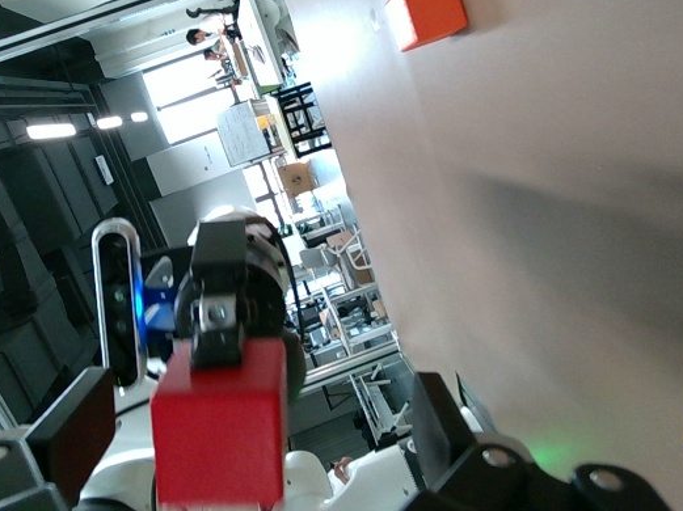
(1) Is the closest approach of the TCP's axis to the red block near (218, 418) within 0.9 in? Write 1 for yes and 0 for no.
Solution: 0
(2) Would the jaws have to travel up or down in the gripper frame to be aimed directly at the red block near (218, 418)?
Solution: Down
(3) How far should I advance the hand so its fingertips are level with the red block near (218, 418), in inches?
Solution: About 2.1 in
